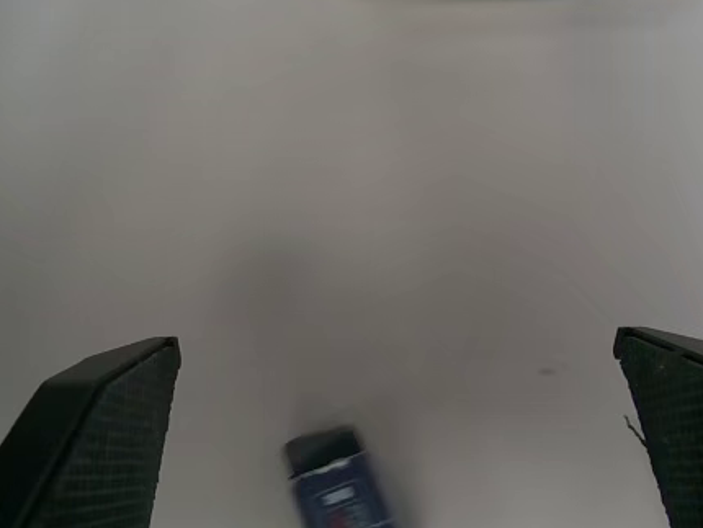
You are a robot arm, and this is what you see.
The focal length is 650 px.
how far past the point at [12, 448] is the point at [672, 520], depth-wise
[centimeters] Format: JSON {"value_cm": 2.5}
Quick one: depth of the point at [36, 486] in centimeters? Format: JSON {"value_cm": 5.9}
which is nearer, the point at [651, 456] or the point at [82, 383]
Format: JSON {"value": "point at [82, 383]"}
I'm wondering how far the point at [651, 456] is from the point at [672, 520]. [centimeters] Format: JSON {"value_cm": 1.0}
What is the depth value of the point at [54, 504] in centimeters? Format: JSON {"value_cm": 6.0}
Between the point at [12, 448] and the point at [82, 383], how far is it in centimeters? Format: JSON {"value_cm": 1.2}
